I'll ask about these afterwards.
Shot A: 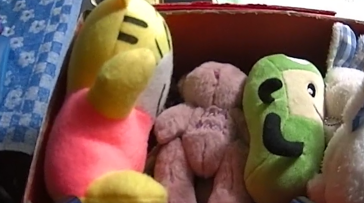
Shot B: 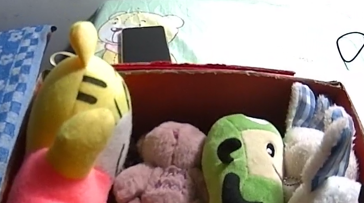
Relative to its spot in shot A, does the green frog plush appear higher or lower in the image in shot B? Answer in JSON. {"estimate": "lower"}
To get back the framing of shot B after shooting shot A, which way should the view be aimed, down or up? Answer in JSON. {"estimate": "up"}
